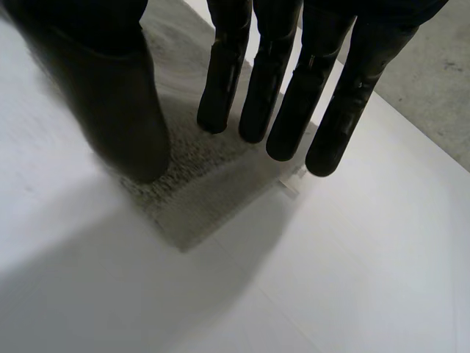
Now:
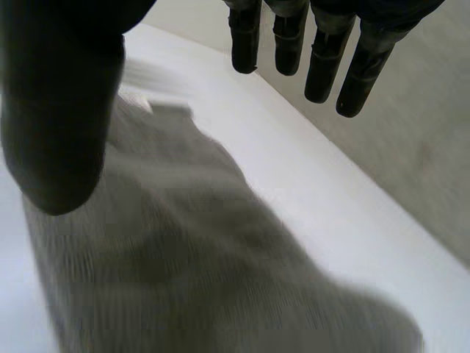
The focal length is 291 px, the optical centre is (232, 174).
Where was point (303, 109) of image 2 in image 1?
out of view
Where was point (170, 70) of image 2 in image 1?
out of view
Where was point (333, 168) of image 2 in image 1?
out of view
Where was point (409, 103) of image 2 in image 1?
out of view
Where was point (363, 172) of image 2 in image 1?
out of view
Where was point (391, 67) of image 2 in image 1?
out of view
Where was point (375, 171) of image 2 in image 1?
out of view
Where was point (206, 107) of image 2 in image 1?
out of view
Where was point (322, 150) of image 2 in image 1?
out of view
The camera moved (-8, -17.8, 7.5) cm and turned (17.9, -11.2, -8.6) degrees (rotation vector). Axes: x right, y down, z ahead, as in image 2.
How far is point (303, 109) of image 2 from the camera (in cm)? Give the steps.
Match in image 1: out of view, so can't triangulate
Depth by eye ≈ 73.0 cm
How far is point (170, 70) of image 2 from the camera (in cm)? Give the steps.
Match in image 1: out of view, so can't triangulate
Depth by eye ≈ 50.6 cm
